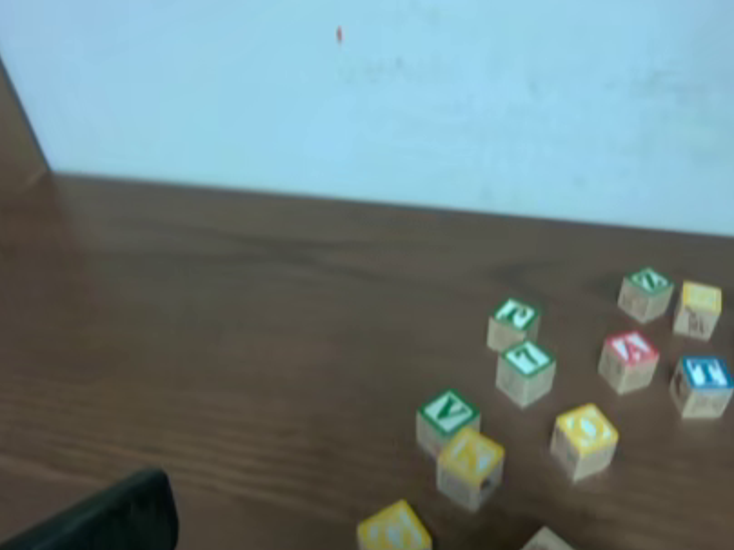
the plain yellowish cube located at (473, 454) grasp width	40 millimetres
